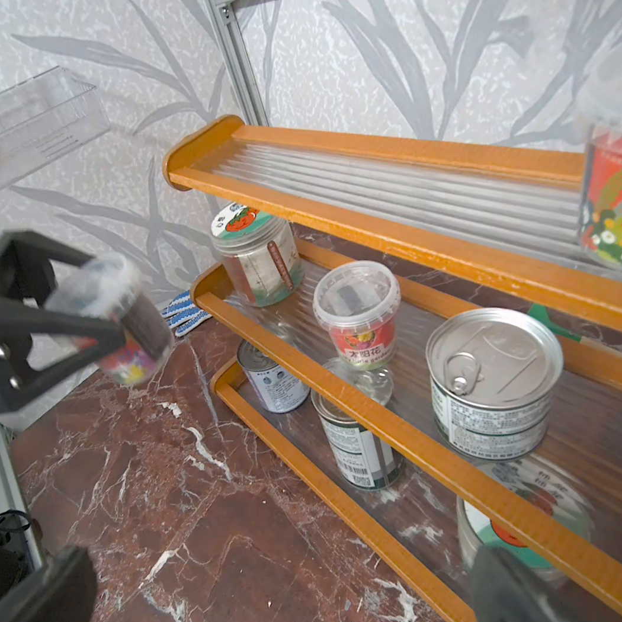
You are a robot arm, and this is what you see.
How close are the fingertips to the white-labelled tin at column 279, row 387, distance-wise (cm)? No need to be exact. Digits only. 40
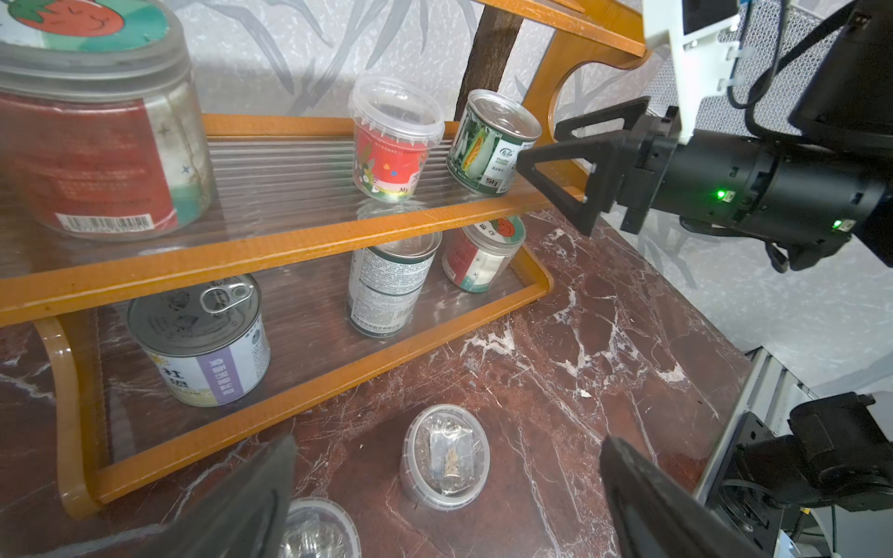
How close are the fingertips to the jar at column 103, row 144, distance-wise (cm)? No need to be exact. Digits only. 18
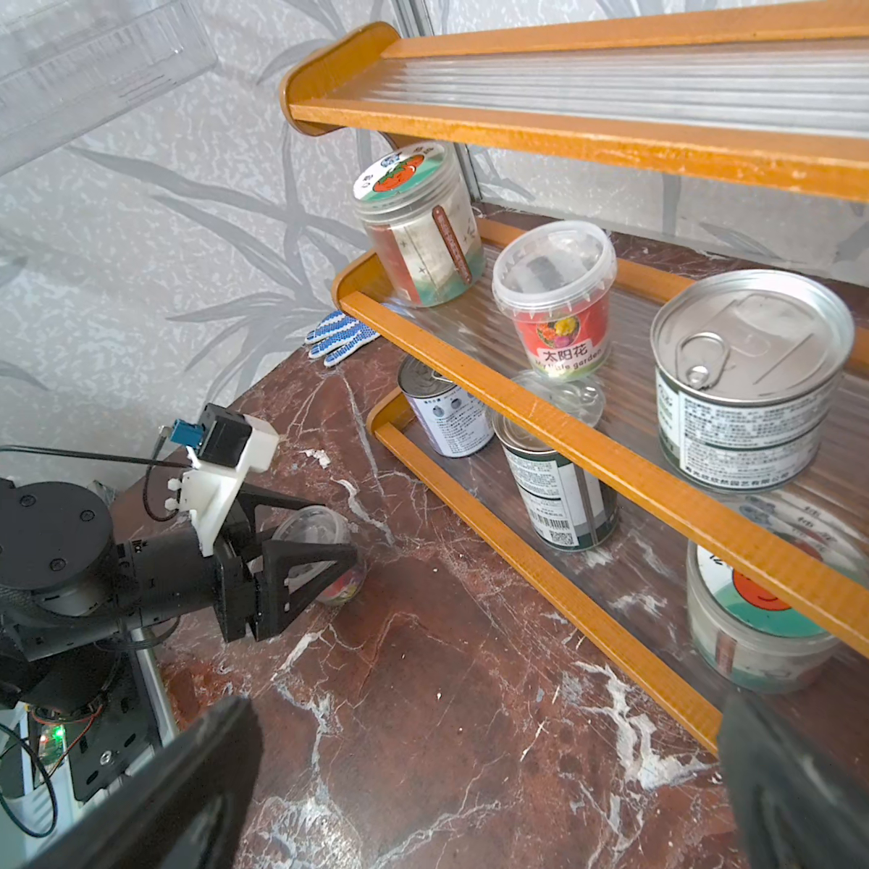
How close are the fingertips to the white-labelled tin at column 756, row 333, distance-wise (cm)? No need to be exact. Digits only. 19
